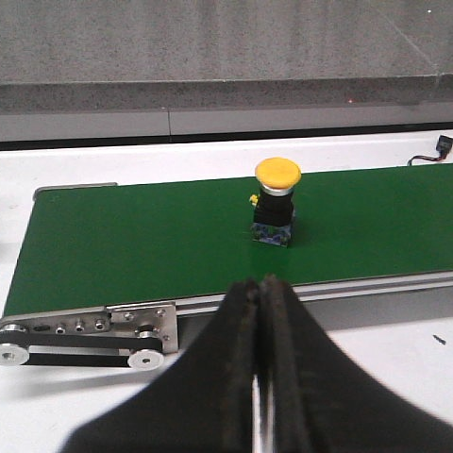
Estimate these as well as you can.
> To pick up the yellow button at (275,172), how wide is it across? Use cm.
Approximately 3.6 cm.
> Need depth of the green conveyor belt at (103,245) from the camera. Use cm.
Approximately 40.6 cm.
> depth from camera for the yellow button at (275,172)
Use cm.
Approximately 37.9 cm.
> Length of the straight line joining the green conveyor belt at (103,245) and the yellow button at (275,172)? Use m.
Approximately 0.164 m.
